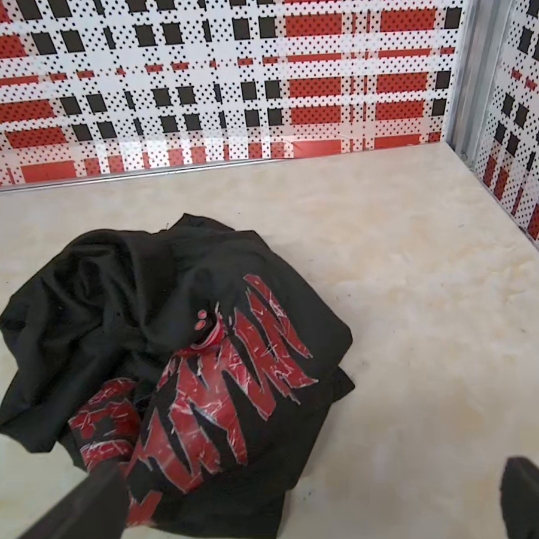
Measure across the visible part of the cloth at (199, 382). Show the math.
Actual size: about 19.2 cm
Edge pixels: (20, 289), (314, 442)
Size in pixels = sqrt((314 - 20)^2 + (442 - 289)^2) = 331 px
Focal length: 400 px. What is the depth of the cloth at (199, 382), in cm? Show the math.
Depth = focal length * actual size / size in pixels = 400 * 19.2 / 331 = 23.2 cm
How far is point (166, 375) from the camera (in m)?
0.21
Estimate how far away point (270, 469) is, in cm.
21.8
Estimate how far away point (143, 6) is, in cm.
44.0
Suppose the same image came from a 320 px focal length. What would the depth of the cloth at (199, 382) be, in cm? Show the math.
Depth = focal length * actual size / size in pixels = 320 * 19.2 / 331 = 18.6 cm
